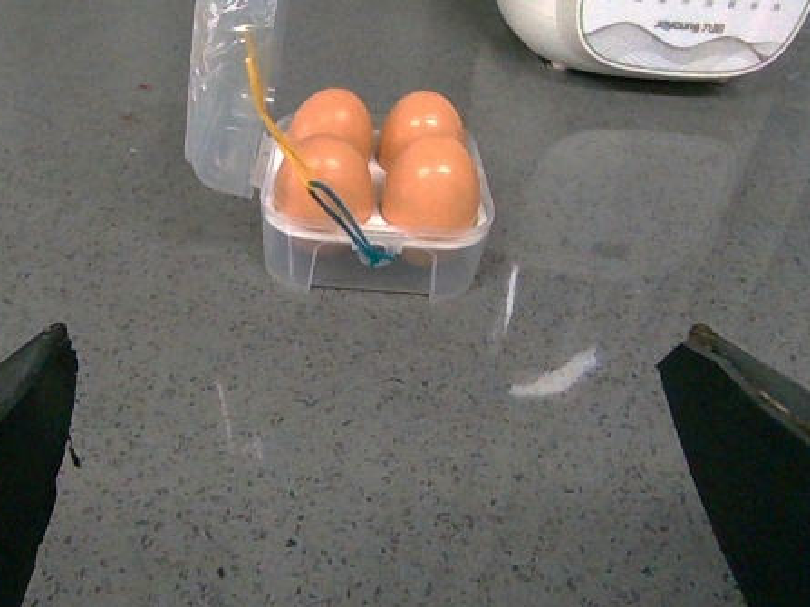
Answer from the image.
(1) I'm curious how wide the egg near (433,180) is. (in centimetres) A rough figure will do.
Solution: Best guess: 4 cm.
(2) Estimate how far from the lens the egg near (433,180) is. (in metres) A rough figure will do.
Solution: Close to 0.29 m.
